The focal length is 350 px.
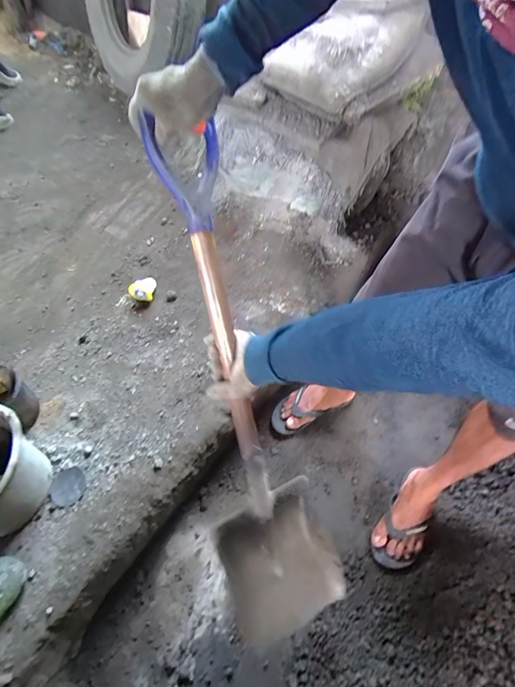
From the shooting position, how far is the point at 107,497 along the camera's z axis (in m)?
0.765

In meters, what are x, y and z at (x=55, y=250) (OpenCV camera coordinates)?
(-0.700, -0.322, 1.218)

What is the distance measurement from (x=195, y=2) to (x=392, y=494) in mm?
1758

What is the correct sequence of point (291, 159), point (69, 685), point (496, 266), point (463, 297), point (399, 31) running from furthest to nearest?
point (291, 159) > point (399, 31) > point (69, 685) > point (496, 266) > point (463, 297)

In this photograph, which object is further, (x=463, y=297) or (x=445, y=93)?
(x=445, y=93)

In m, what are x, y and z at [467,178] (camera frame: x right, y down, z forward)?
(0.296, -0.233, 0.495)

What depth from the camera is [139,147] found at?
1504mm

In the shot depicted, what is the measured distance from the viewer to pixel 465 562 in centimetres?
78.7

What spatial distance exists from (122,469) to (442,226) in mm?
791

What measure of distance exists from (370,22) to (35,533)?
4.693 feet

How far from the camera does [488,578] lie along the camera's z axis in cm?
73.1

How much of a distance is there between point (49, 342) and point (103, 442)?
375 millimetres

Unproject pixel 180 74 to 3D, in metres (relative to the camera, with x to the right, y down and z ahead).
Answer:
(-0.098, -0.343, 0.448)

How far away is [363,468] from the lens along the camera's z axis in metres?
0.964

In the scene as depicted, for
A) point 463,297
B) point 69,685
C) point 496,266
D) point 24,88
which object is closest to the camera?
point 463,297

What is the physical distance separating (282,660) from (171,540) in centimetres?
35.4

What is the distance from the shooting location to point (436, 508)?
2.969 feet

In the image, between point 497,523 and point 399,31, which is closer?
point 497,523

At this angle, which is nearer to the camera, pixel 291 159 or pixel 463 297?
pixel 463 297

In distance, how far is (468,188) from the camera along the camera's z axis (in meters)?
0.498

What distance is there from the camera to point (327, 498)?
926mm

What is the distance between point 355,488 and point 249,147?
44.27 inches

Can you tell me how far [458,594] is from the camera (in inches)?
29.14
